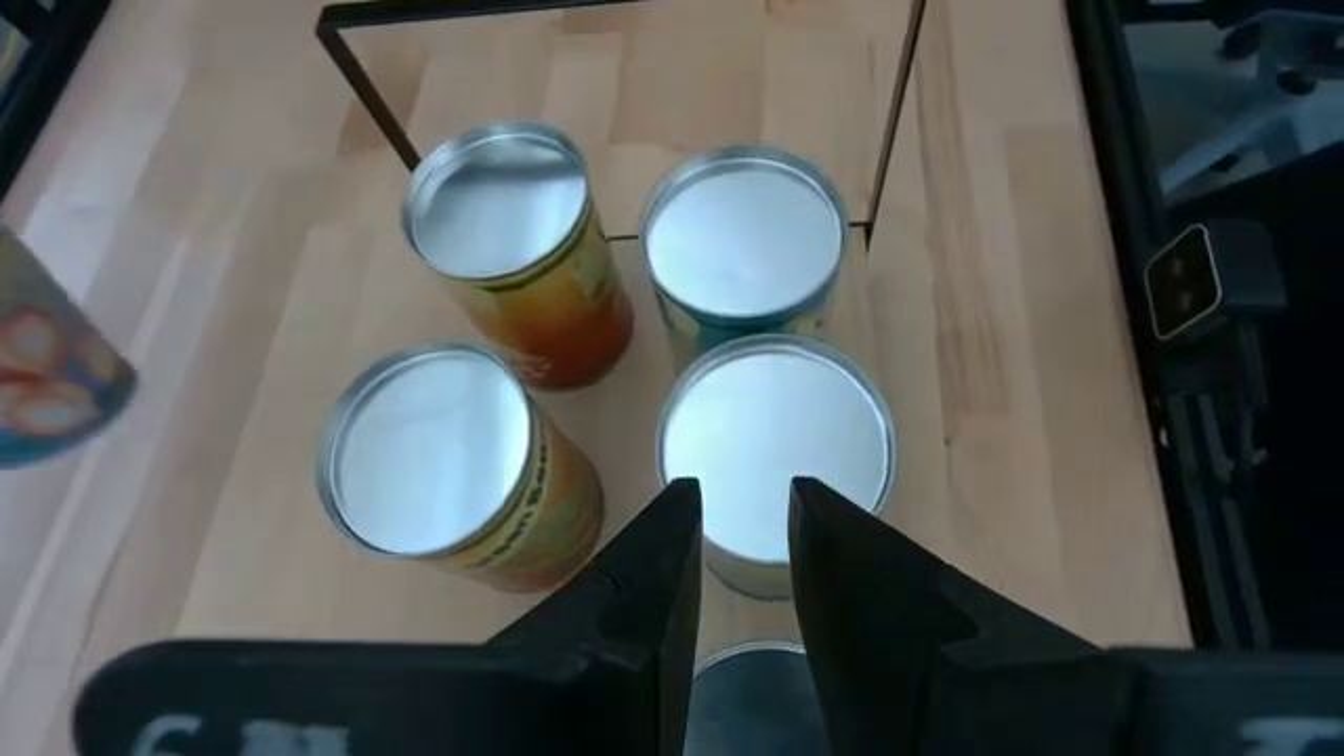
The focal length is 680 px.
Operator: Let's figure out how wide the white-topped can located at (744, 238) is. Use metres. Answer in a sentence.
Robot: A grasp on the white-topped can located at (744, 238) requires a jaw opening of about 0.066 metres.
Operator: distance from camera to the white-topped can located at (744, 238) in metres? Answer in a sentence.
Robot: In this image, the depth of the white-topped can located at (744, 238) is roughly 0.223 metres.
